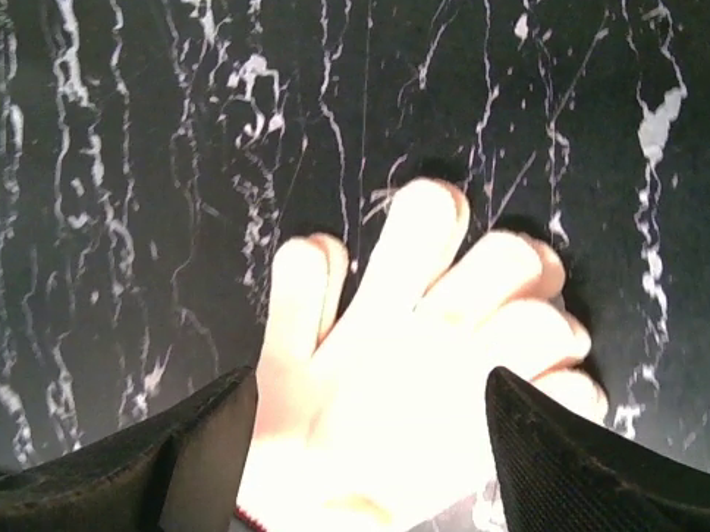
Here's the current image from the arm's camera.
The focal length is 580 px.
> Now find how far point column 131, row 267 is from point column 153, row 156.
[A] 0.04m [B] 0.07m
B
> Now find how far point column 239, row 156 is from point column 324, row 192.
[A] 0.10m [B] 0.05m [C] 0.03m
B
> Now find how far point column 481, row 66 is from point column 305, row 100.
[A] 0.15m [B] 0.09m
B
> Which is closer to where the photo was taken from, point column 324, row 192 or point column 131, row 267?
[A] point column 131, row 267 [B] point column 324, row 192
B
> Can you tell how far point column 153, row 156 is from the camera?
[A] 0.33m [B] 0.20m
A
